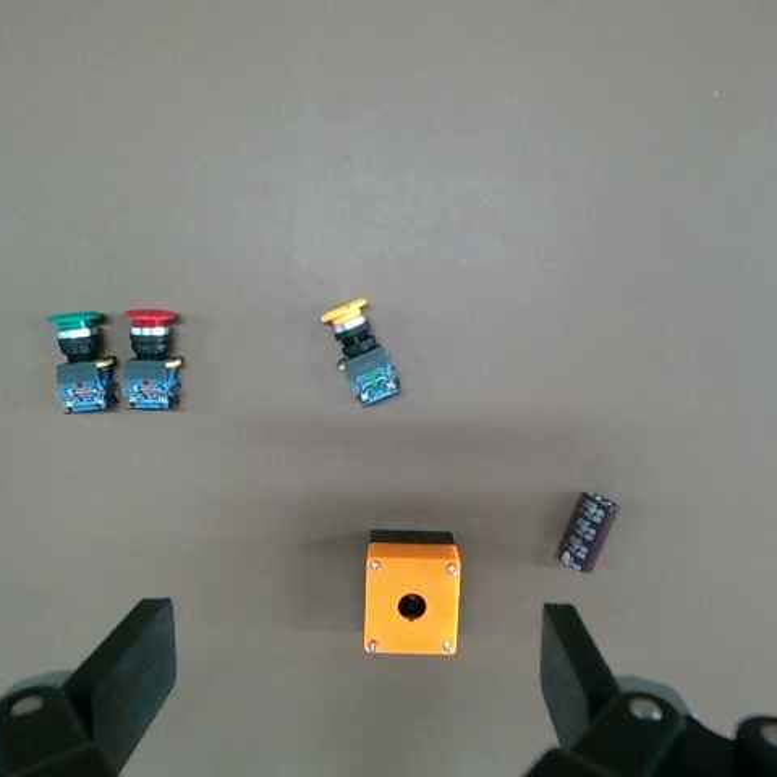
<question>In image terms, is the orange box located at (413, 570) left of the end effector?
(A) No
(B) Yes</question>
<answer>(A)</answer>
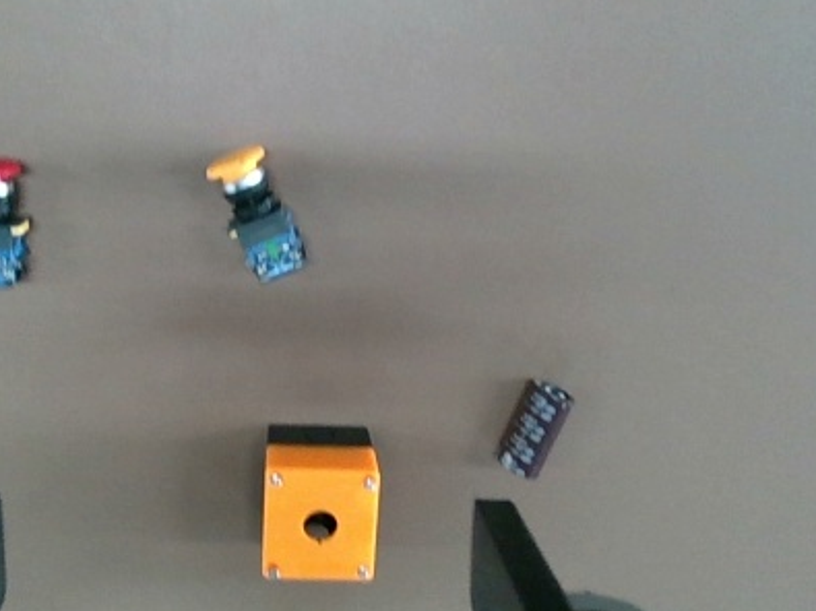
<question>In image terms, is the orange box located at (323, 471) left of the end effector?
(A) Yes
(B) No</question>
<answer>(B)</answer>
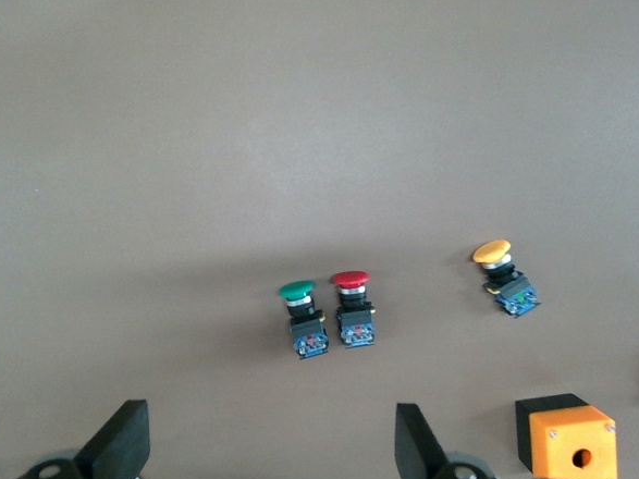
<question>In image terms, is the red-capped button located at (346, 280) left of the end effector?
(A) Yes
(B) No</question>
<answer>(B)</answer>
